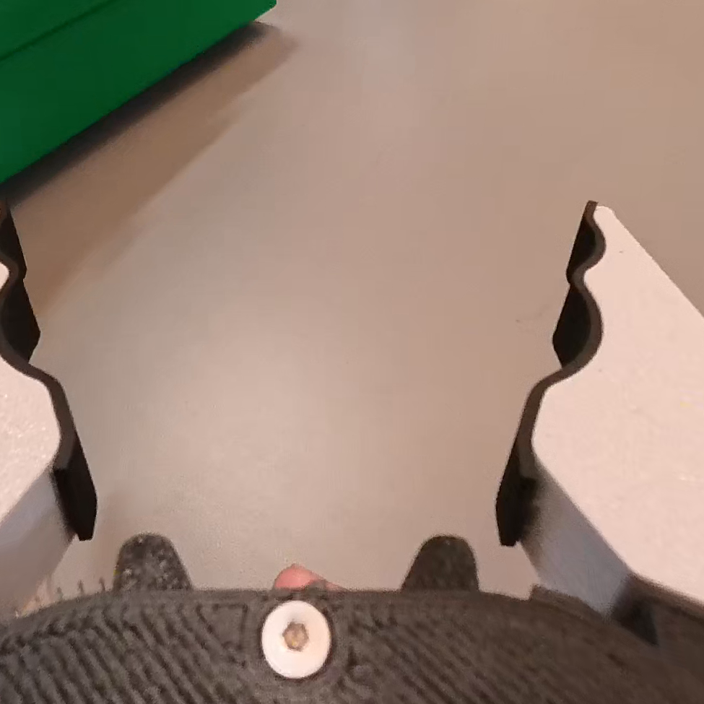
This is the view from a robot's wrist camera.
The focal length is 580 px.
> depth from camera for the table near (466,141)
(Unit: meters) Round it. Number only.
0.29
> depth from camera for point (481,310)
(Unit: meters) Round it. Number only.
0.23
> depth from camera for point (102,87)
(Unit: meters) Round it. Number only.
0.26
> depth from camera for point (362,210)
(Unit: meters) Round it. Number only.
0.26
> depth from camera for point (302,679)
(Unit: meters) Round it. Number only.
0.05
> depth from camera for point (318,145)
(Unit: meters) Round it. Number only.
0.28
